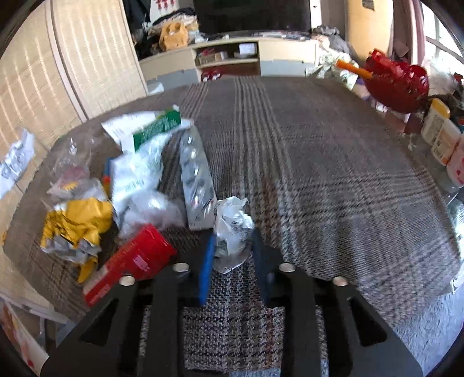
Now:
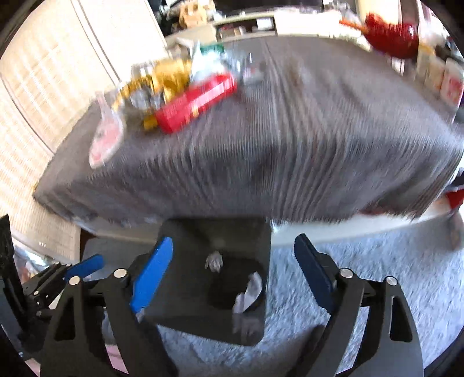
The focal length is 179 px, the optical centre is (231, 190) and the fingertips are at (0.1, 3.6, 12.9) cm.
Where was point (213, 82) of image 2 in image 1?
[135, 254]
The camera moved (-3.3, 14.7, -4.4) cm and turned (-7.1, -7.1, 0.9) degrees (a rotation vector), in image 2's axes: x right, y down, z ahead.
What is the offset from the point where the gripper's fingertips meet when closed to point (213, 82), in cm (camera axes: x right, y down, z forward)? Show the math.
Same point in image 1: (135, 254)
Lens distortion: too large to triangulate
Depth by eye ≈ 16.3 cm
Right of the camera ≈ -2.0 cm
Down from the camera ≈ -11.4 cm
From the fingertips = (right, down, depth) − fingertips = (-2.0, -11.4, 16.3) − (0.1, 3.6, 12.9) = (-2.1, -15.0, 3.4) cm
Between the fingers? no
